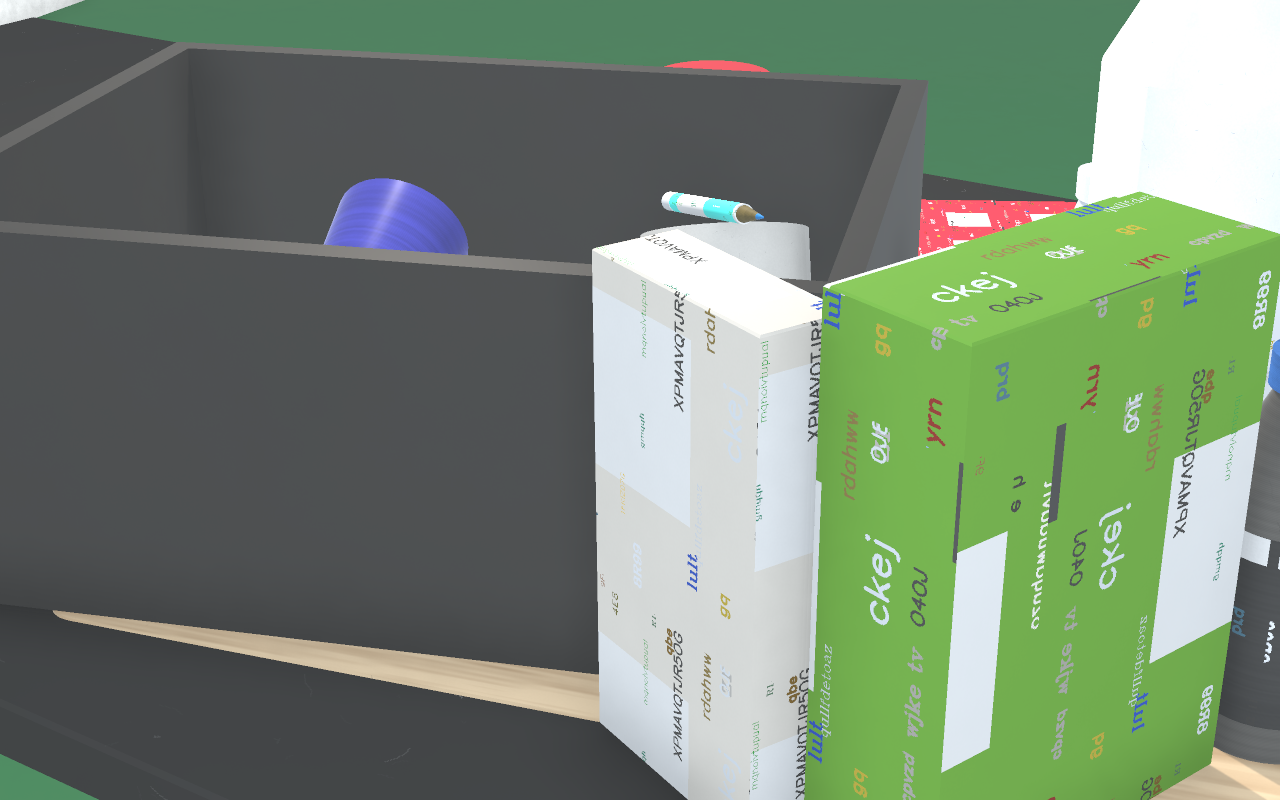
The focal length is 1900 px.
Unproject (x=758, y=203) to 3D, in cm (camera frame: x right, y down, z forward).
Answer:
(6.0, -10.0, 96.9)

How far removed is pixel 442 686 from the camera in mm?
752

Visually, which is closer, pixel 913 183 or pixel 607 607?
pixel 607 607

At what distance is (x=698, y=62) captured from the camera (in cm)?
110.1

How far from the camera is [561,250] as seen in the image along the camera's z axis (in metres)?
1.004

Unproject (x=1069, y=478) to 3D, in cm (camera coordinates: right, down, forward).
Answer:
(13.2, 2.4, 58.4)

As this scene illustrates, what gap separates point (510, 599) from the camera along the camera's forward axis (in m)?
0.754

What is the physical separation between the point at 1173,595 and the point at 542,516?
23.8 cm

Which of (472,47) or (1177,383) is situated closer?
(1177,383)

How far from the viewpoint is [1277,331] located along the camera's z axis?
2.347ft

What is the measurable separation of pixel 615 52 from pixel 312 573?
12.877 feet

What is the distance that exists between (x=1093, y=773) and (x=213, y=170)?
0.598m

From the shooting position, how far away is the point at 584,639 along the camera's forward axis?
75.4 cm

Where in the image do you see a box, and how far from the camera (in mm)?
[705, 513], 626 mm

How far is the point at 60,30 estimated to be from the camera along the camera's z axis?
177.9 centimetres

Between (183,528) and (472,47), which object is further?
(472,47)

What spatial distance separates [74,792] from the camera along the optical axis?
6.165ft

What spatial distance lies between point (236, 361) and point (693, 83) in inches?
12.45
